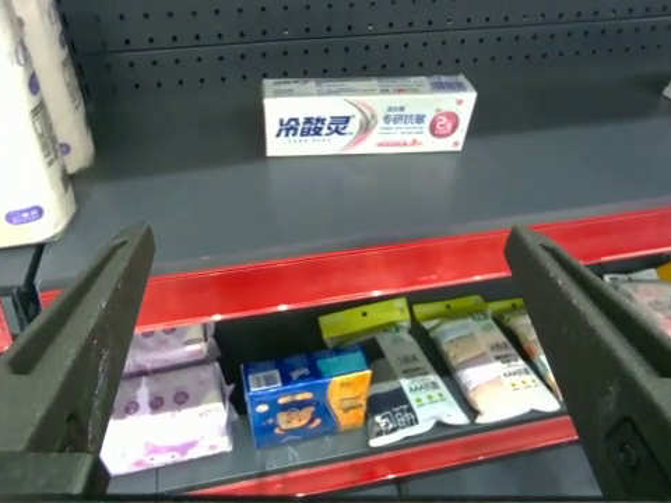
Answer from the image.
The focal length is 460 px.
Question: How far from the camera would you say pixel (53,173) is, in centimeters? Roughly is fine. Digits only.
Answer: 33

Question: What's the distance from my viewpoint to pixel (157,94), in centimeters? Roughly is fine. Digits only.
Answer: 54

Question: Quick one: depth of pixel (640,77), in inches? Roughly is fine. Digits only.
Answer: 24

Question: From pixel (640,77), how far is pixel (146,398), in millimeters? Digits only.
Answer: 780

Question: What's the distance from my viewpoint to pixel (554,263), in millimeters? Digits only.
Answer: 112

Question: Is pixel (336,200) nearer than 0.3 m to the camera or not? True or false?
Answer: false

